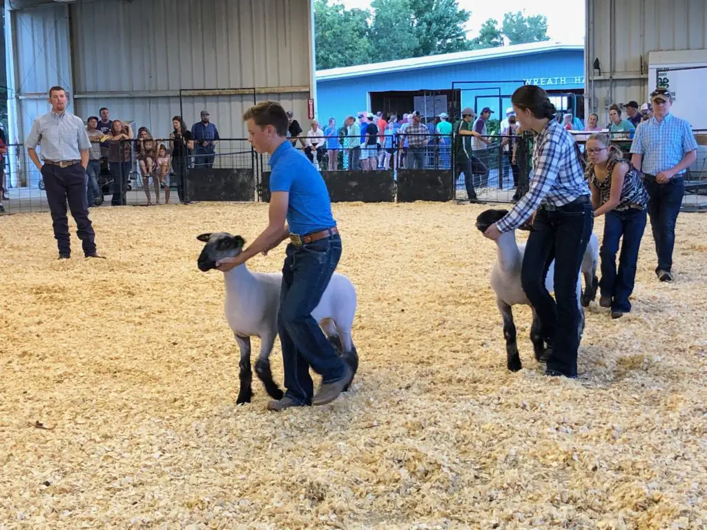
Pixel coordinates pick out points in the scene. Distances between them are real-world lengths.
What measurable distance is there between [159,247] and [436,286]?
4.22 m

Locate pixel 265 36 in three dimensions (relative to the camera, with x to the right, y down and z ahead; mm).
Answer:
(-2295, -5949, 22438)

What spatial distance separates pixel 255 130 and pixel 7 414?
2029mm

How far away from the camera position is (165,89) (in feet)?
76.0

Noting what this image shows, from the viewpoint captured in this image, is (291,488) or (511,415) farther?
(511,415)

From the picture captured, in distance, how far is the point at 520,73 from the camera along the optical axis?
3180 centimetres

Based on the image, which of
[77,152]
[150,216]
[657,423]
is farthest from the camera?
[150,216]

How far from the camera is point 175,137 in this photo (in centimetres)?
1700

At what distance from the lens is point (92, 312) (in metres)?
7.03

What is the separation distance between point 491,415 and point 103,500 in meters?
1.90

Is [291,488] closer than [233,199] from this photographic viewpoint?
Yes

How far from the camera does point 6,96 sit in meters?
23.0

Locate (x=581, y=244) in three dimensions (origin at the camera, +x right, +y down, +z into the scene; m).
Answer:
(1.28, -0.11, 4.83)

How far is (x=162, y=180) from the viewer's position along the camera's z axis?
16875 millimetres

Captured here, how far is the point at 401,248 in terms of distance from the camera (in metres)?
10.3

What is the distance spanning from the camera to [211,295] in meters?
7.66

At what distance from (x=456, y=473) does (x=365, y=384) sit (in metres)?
1.40

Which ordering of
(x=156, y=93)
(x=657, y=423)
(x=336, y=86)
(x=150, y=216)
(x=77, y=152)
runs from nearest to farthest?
(x=657, y=423)
(x=77, y=152)
(x=150, y=216)
(x=156, y=93)
(x=336, y=86)

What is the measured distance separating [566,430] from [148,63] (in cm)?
2116

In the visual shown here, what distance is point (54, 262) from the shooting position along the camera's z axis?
933 cm

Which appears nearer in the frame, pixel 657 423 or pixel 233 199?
pixel 657 423

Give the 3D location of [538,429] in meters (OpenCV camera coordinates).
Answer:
(0.88, 0.78, 4.10)

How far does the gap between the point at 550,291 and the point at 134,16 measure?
1962 cm
